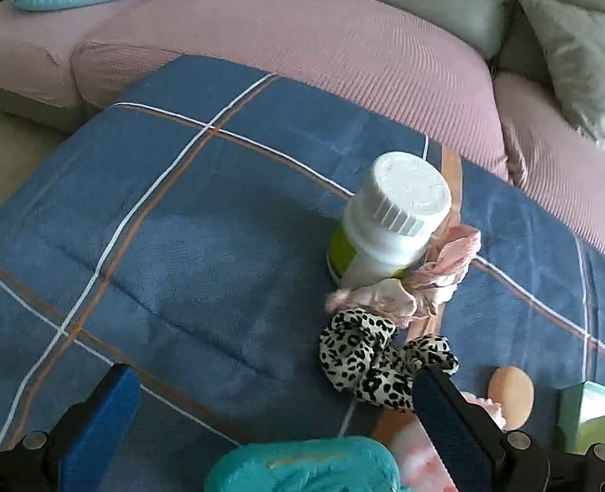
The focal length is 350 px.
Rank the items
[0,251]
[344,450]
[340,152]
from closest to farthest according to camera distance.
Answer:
[344,450], [0,251], [340,152]

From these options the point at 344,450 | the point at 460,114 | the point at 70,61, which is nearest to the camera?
the point at 344,450

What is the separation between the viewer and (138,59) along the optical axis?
17.87 inches

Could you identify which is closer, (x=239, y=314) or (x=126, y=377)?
(x=126, y=377)

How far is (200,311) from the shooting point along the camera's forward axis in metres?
0.22

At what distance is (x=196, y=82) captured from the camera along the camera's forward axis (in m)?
0.35

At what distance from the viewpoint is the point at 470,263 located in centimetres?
27.9

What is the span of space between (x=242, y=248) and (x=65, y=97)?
62.3 centimetres

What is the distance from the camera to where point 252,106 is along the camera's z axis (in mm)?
336

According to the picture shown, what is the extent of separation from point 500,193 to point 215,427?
1.188 feet

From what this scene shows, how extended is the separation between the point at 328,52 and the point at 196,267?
0.39m

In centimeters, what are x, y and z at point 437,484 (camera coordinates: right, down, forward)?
(7.4, 12.2, 14.0)

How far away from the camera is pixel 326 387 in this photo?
0.21 meters

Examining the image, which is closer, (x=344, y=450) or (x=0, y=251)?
(x=344, y=450)

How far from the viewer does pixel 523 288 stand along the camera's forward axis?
28.0 cm

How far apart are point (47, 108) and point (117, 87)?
0.29 m

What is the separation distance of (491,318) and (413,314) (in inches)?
3.87

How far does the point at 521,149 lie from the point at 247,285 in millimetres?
504

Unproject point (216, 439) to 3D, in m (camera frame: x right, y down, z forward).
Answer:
(-0.050, 0.114, 0.177)

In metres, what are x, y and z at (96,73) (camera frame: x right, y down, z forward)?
(-0.358, -0.319, 0.487)

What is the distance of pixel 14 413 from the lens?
145mm

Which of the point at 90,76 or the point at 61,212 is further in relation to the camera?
the point at 90,76

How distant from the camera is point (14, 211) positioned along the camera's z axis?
0.22 metres
